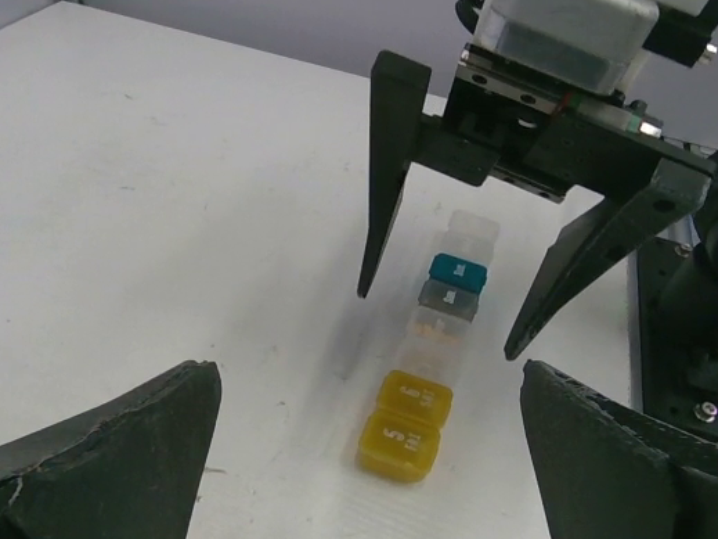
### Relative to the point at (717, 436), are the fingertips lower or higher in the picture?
Higher

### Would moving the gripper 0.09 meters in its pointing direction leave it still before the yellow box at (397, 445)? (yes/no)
No

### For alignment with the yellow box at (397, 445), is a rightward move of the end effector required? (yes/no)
Yes

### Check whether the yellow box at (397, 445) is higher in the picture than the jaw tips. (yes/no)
No

